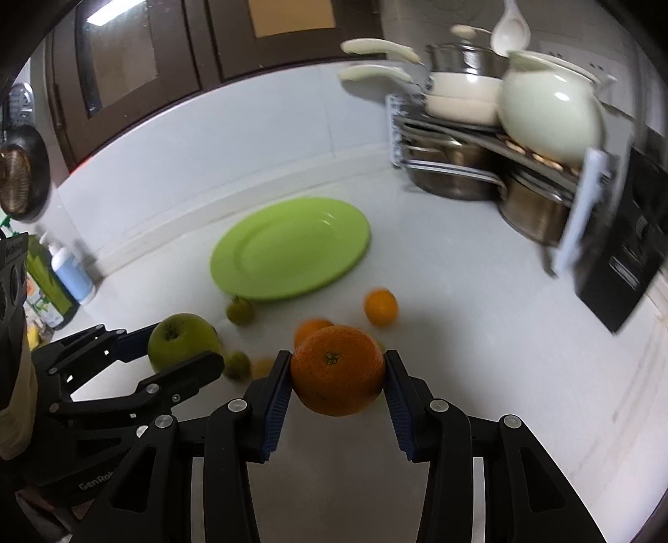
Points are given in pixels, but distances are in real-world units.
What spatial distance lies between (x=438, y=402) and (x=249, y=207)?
1.606 feet

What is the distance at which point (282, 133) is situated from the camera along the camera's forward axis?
0.41 meters

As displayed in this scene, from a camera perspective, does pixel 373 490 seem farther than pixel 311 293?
No

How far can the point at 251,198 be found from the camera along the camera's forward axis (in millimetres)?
463

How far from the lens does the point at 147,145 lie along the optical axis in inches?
12.60

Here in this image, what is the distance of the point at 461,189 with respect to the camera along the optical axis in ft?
1.23

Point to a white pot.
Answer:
(546, 112)

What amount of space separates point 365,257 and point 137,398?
28.0 cm

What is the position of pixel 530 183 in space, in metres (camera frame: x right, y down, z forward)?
(0.262, -0.141, 0.256)

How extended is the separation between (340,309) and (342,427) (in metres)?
0.12

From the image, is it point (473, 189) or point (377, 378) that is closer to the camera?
point (377, 378)

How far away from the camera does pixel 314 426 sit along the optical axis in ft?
0.60

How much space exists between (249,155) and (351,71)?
247 millimetres

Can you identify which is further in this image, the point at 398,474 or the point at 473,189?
the point at 473,189

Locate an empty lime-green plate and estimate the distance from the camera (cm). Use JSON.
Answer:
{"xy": [290, 249], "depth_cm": 34.3}

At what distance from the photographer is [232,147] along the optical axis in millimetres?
397

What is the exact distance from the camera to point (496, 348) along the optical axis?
203mm

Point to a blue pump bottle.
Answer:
(70,273)

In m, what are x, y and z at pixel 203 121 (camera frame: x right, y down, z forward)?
(-0.238, -0.292, 0.341)

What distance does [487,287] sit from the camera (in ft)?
0.84
